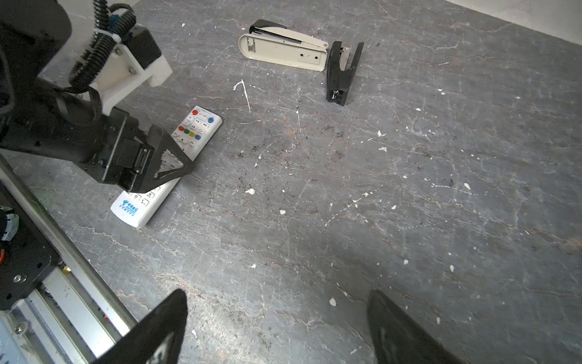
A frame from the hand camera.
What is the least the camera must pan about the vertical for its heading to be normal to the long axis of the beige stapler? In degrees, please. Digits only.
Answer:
17
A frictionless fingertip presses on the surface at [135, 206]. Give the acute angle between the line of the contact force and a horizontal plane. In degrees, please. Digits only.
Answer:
87
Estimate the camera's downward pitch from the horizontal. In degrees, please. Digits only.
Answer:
68
